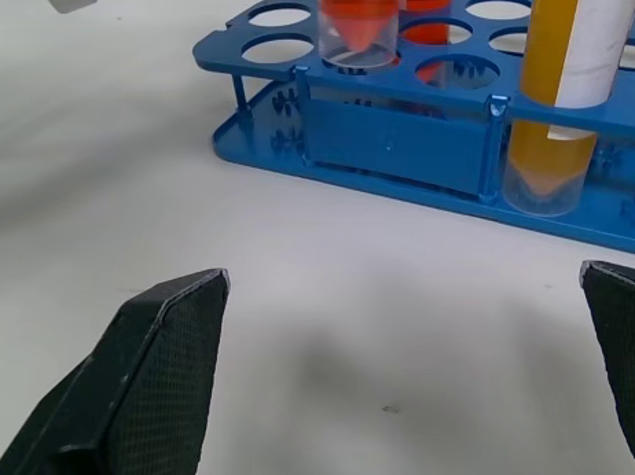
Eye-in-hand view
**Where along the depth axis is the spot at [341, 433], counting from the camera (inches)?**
5.3 inches from the camera.

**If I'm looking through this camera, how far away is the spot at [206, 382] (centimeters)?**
Its depth is about 9.1 centimeters.

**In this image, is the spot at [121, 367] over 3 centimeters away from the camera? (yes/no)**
Yes

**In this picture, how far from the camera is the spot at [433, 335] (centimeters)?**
About 15.3 centimeters.

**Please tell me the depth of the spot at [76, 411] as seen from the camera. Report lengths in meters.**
Close to 0.061 meters.

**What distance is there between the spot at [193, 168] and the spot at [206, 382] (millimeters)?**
Roughly 157 millimeters.

